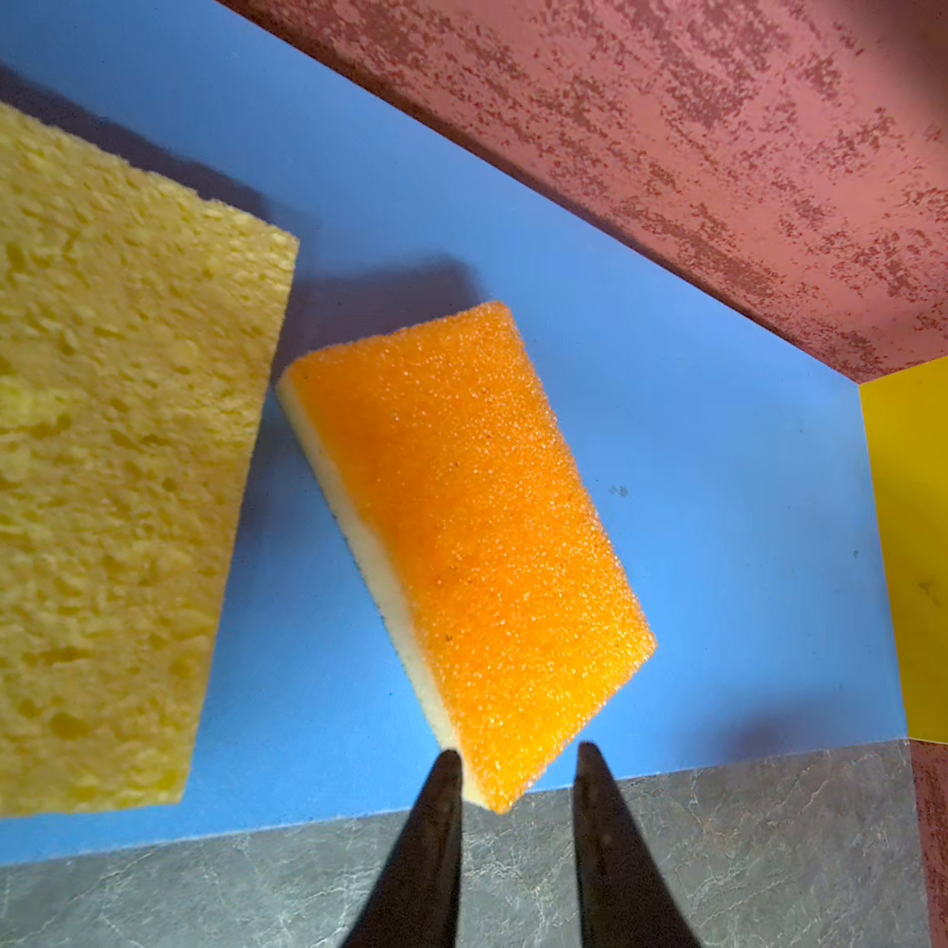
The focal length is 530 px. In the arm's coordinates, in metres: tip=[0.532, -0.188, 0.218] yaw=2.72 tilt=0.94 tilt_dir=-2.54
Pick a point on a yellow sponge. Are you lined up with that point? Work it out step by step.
Yellow sponge: pixel (27, 314)
Going straight down, the gripper lands at: (394, 730)
Error right in the picture: about -0.086 m
Error up in the picture: about 0.077 m
Picture right, in the arm's axes = (cos(yaw), sin(yaw)) = (cos(2.72), sin(2.72)) = (-0.912, 0.409)
Picture up, in the arm's axes = (-sin(yaw), cos(yaw)) = (-0.409, -0.912)
Move = error right * picture right + error up * picture up = -0.086 * (-0.912, 0.409) + 0.077 * (-0.409, -0.912) = (0.047, -0.105) m
Target = tip + move = (0.532, -0.188) + (0.047, -0.105) = (0.579, -0.293) m
Length of the move = sqrt(0.047^2 + (-0.105)^2) = 0.115 m
Lined up (within 0.02 m)? 0.115 >= 0.02, so no
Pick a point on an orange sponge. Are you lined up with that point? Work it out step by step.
Orange sponge: pixel (422, 419)
Going straight down, the gripper lands at: (394, 730)
Error right in the picture: about -0.005 m (measured parallel to the ground, though from here the point appears right of the landing spot)
Error up in the picture: about 0.073 m
Picture right, in the arm's axes = (cos(yaw), sin(yaw)) = (cos(2.72), sin(2.72)) = (-0.912, 0.409)
Picture up, in the arm's axes = (-sin(yaw), cos(yaw)) = (-0.409, -0.912)
Move = error right * picture right + error up * picture up = -0.005 * (-0.912, 0.409) + 0.073 * (-0.409, -0.912) = (-0.025, -0.069) m
Target = tip + move = (0.532, -0.188) + (-0.025, -0.069) = (0.507, -0.257) m
Length of the move = sqrt((-0.025)^2 + (-0.069)^2) = 0.073 m
Lined up (within 0.02 m)? 0.073 >= 0.02, so no
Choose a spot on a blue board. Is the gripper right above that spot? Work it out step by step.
Blue board: pixel (716, 436)
Going straight down, the gripper lands at: (394, 730)
Error right in the picture: about 0.148 m
Error up in the picture: about 0.105 m
Picture right, in the arm's axes = (cos(yaw), sin(yaw)) = (cos(2.72), sin(2.72)) = (-0.912, 0.409)
Picture up, in the arm's axes = (-sin(yaw), cos(yaw)) = (-0.409, -0.912)
Move = error right * picture right + error up * picture up = 0.148 * (-0.912, 0.409) + 0.105 * (-0.409, -0.912) = (-0.178, -0.035) m
Target = tip + move = (0.532, -0.188) + (-0.178, -0.035) = (0.354, -0.223) m
Length of the move = sqrt((-0.178)^2 + (-0.035)^2) = 0.181 m
Lined up (within 0.02 m)? 0.181 >= 0.02, so no
